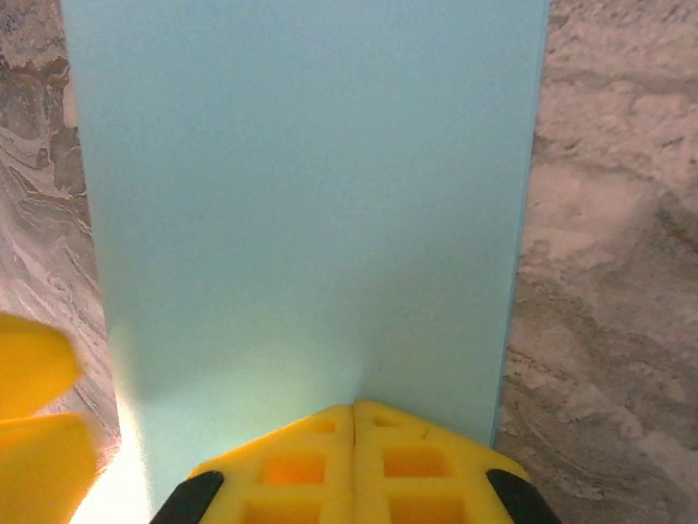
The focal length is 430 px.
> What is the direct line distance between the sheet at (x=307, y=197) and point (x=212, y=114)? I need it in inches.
approximately 1.3 inches
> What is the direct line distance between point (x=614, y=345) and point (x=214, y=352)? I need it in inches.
approximately 3.7 inches
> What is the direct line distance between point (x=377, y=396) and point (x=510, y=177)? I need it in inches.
approximately 2.0 inches
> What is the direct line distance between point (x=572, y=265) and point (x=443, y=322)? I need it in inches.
approximately 0.9 inches
